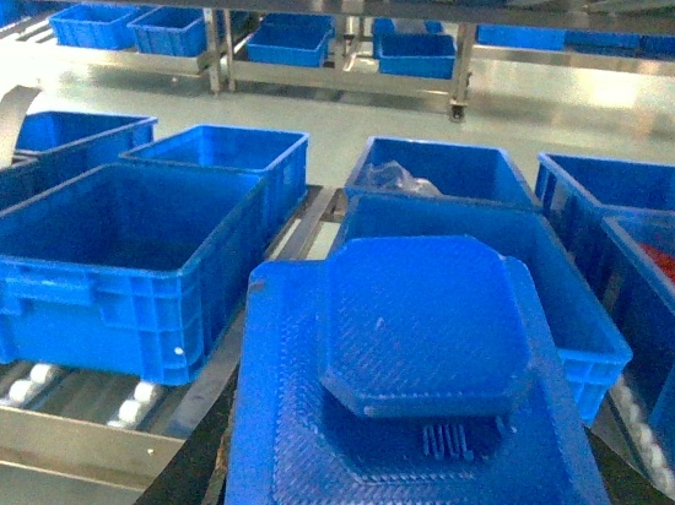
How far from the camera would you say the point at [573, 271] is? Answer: 621 millimeters
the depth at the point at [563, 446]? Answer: 62 millimeters
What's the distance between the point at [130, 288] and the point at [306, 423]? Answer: 534 millimeters
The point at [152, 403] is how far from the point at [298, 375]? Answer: 596 millimeters
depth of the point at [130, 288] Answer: 546 millimeters
